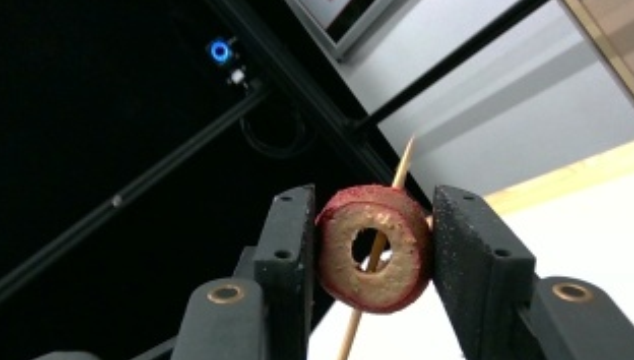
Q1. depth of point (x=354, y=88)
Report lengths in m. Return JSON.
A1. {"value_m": 1.76}

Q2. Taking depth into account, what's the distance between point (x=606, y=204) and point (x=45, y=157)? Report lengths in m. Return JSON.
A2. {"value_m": 1.25}

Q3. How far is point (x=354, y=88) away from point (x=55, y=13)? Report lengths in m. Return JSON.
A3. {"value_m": 1.00}

